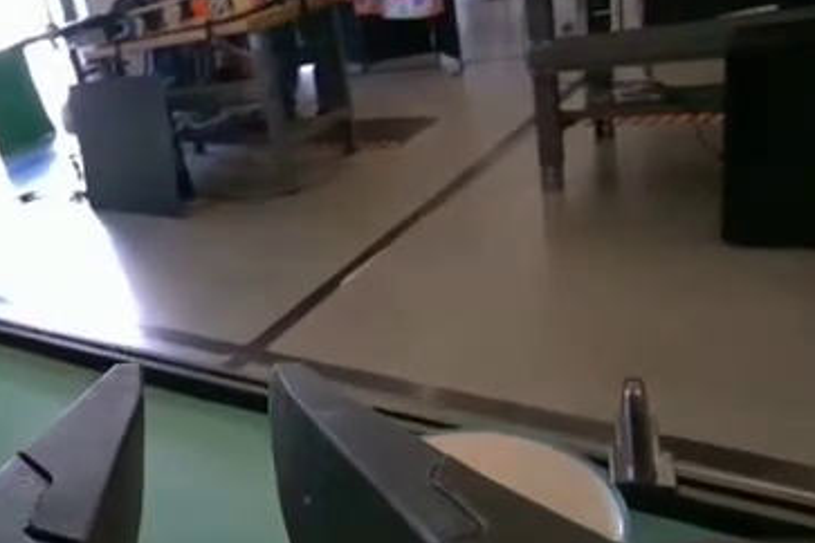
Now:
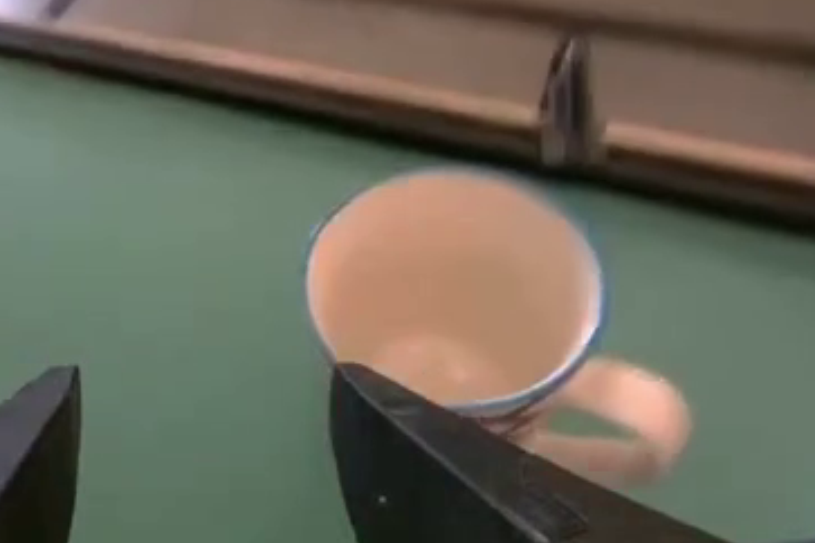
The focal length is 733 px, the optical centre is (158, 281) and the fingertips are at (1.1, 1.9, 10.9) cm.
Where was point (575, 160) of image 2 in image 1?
[644, 481]
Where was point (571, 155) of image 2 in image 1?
[639, 476]
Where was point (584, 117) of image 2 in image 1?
[645, 439]
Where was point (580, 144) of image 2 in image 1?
[645, 465]
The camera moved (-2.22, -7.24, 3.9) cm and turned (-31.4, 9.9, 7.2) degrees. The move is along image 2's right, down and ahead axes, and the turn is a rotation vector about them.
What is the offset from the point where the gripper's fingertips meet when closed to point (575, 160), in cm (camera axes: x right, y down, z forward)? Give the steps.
In image 1: (644, 481)
Lens distortion: small
With the camera's turn undone = (644, 481) rotated by (31.4, -9.9, -7.2) degrees = (481, 17)
Shift in y = 17 - 160 = -143 px
Pixels from centre = 17 - 281 = -264 px
Depth = (focal length * move down - pixels from centre * move ahead) / shift = (733 * (-7.24) - (-264) * 3.9) / (-143) = (-5306.92 - (-1029.6)) / (-143) = -4277.32 / (-143) = 29.9 cm
Right of the camera ~ 17.2 cm
Down from the camera ~ -5.0 cm
From the fingertips = (right, down, depth) - fingertips = (17.2, -5.0, 29.9) - (1.1, 1.9, 10.9) = (16.1, -6.9, 19.0) cm
Between the fingers? no
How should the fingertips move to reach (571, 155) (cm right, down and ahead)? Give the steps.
In image 1: (639, 476)
Lens distortion: small
With the camera's turn undone = (639, 476) rotated by (31.4, -9.9, -7.2) degrees = (478, 13)
Shift in y = 13 - 155 = -142 px
Pixels from centre = 13 - 281 = -268 px
Depth = (focal length * move down - pixels from centre * move ahead) / shift = (733 * (-7.24) - (-268) * 3.9) / (-142) = (-5306.92 - (-1045.2)) / (-142) = -4261.72 / (-142) = 30.0 cm
Right of the camera ~ 17.1 cm
Down from the camera ~ -5.2 cm
From the fingertips = (right, down, depth) - fingertips = (17.1, -5.2, 30.0) - (1.1, 1.9, 10.9) = (16.0, -7.1, 19.1) cm
Between the fingers? no
